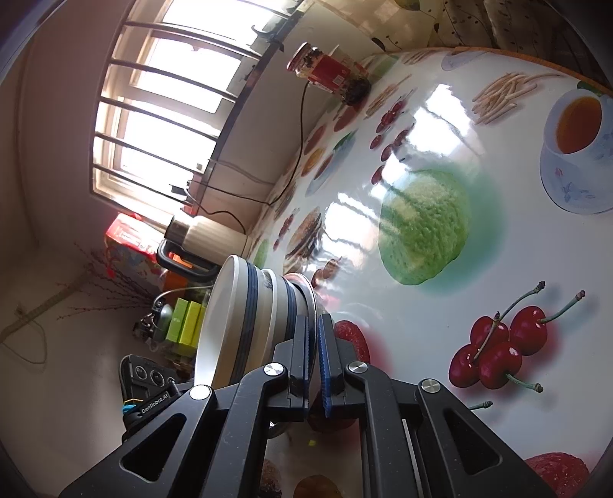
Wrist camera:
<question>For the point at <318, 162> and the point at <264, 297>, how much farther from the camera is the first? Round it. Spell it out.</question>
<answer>twenty-six centimetres</answer>
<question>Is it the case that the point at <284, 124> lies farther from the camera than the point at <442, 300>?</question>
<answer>yes</answer>
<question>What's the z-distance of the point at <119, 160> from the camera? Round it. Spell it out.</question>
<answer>seventy-one centimetres</answer>
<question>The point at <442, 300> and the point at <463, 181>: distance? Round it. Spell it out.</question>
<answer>seven centimetres</answer>
